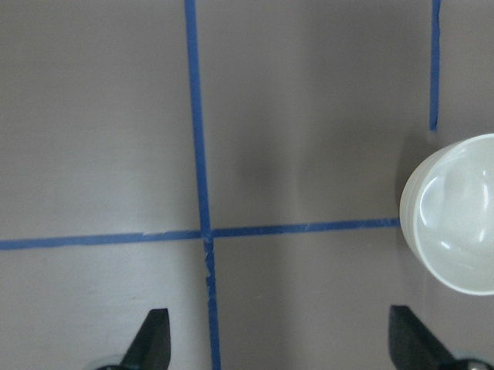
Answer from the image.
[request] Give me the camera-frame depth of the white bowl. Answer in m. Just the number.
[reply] 0.395
